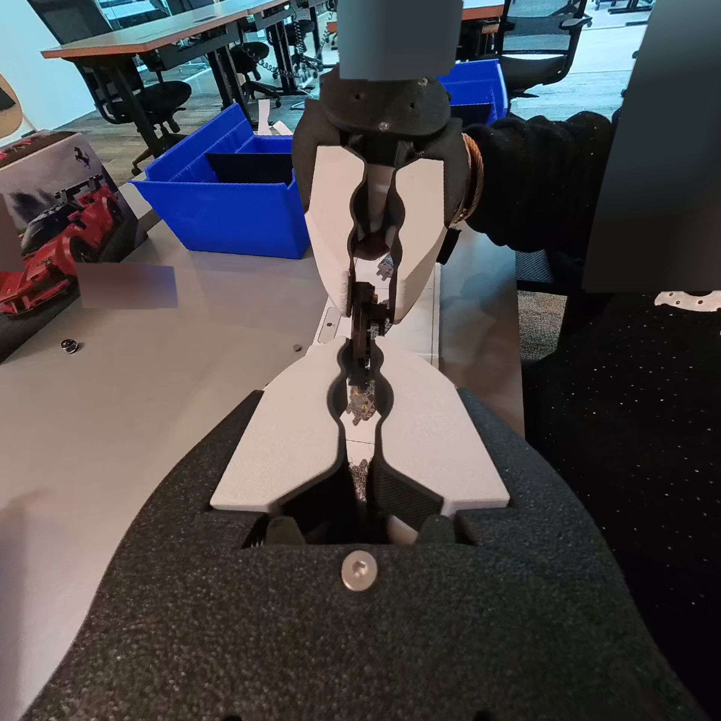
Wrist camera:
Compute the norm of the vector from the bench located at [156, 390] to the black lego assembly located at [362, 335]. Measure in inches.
10 in.

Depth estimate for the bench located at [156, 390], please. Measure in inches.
12 in.

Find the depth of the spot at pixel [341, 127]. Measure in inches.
6 in.

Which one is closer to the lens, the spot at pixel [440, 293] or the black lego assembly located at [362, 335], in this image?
The black lego assembly located at [362, 335].

